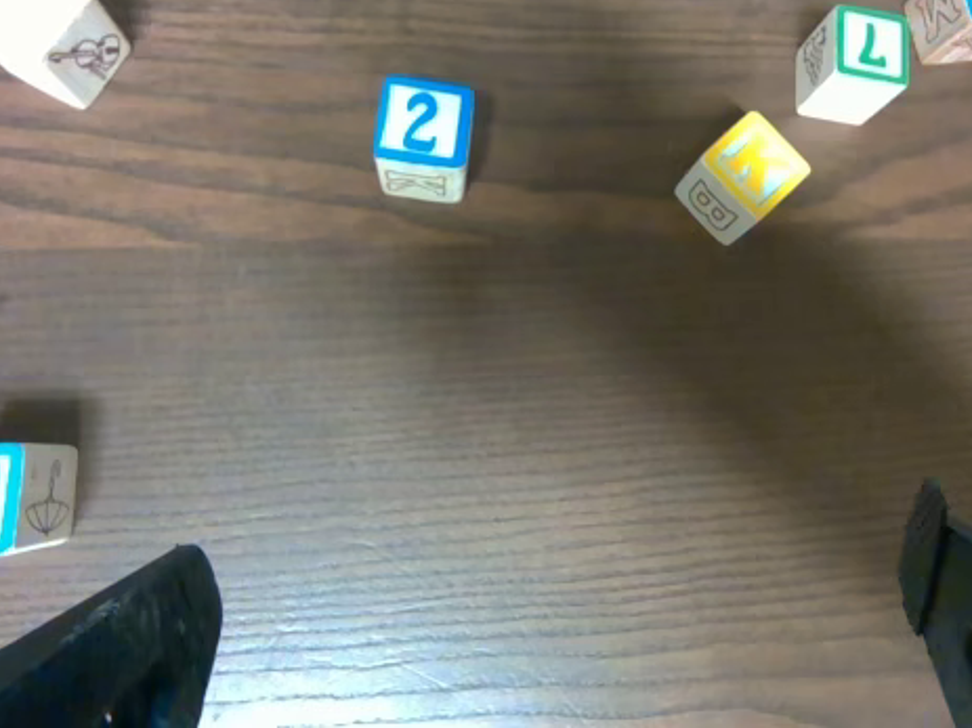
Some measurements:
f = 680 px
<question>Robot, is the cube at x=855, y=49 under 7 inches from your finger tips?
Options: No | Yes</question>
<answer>No</answer>
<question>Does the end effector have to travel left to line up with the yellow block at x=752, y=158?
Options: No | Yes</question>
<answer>No</answer>
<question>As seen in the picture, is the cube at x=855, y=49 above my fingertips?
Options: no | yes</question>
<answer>yes</answer>
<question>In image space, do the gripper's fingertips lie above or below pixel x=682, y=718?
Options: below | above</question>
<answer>above</answer>
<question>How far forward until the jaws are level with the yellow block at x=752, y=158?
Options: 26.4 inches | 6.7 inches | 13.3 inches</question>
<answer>6.7 inches</answer>
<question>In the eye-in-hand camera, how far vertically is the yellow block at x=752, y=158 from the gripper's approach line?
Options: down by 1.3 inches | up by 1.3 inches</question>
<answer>up by 1.3 inches</answer>
